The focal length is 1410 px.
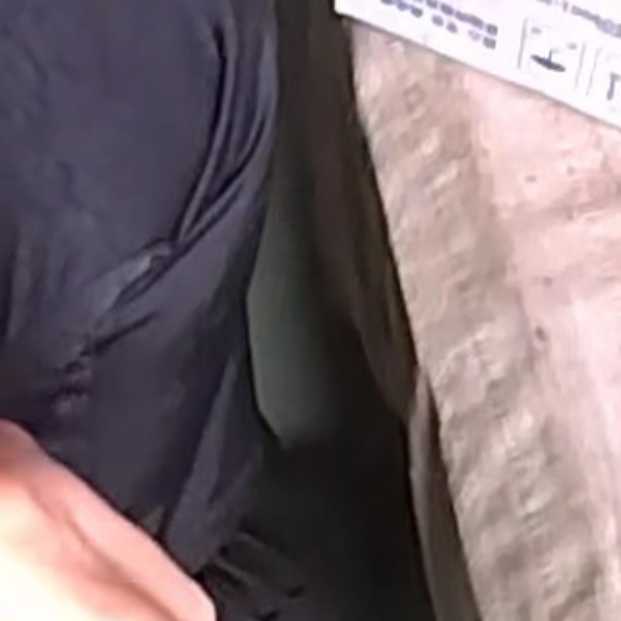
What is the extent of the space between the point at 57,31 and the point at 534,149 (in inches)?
6.62

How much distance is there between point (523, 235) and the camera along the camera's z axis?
0.443 m

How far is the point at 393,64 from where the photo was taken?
19.22 inches

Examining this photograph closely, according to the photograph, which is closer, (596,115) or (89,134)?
(89,134)

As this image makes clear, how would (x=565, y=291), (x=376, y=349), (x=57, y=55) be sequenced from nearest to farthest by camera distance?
(x=57, y=55) → (x=565, y=291) → (x=376, y=349)

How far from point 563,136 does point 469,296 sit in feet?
0.228

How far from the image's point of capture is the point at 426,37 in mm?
477

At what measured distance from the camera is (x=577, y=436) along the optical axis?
40.9cm

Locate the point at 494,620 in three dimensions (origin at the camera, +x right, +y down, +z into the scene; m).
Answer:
(0.052, 0.086, 0.402)

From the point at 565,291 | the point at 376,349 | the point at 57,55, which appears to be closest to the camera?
the point at 57,55

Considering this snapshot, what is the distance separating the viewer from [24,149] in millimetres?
379

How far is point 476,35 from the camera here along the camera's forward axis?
0.465m

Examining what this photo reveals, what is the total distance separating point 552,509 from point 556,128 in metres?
0.136

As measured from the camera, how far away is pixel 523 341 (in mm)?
426

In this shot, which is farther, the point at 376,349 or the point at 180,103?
the point at 376,349

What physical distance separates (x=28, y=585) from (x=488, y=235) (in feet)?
0.819

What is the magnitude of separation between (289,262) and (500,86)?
0.363 metres

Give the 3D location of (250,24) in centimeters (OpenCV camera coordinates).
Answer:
(-1.8, -8.4, 41.1)

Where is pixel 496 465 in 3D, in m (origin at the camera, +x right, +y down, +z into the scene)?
(0.054, 0.045, 0.417)

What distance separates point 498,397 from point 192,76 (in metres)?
0.132

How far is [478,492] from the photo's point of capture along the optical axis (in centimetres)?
41.8

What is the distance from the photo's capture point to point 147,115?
1.277 feet
